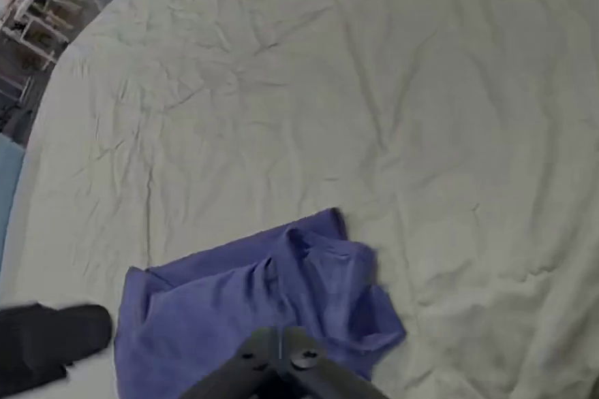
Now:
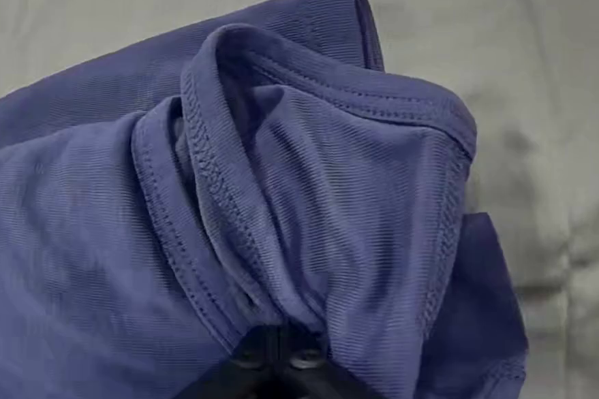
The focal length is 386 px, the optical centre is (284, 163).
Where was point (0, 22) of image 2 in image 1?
[172, 209]
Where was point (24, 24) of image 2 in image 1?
[191, 213]
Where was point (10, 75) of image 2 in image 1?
[188, 241]
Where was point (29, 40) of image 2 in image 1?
[197, 223]
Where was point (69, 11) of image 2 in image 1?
[219, 211]
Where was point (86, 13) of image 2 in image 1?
[229, 213]
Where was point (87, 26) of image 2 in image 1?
[231, 220]
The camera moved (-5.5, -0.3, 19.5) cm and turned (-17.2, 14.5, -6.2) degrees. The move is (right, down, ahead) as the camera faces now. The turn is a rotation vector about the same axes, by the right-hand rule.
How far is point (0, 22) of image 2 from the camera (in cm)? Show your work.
In image 1: (172, 209)
Lens distortion: too large to triangulate
Depth ≈ 19.1 cm
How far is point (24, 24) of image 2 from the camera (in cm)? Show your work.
In image 1: (191, 213)
Lens distortion: too large to triangulate
Depth ≈ 17.8 cm
